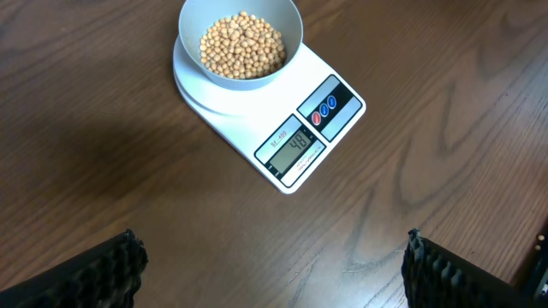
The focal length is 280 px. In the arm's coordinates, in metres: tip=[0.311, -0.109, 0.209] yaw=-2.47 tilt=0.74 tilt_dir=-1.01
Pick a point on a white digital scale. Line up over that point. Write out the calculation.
White digital scale: at (284, 121)
Going straight down, the gripper lands at: (253, 239)
Gap right in the image ≈ 0.030 m
Gap up in the image ≈ 0.129 m
Image right, in the arm's axes = (cos(yaw), sin(yaw)) = (cos(-2.47), sin(-2.47)) = (-0.783, -0.622)
Image up, in the arm's axes = (-sin(yaw), cos(yaw)) = (0.622, -0.783)
Move = gap right × image right + gap up × image up = 0.030 × (-0.783, -0.622) + 0.129 × (0.622, -0.783) = (0.057, -0.120) m
New position = tip + move = (0.311, -0.109) + (0.057, -0.120) = (0.368, -0.229) m
Length of the move = √(0.057² + (-0.120)²) = 0.133 m
Lined up to begin with (within 0.02 m)? 0.133 ≥ 0.02, so no
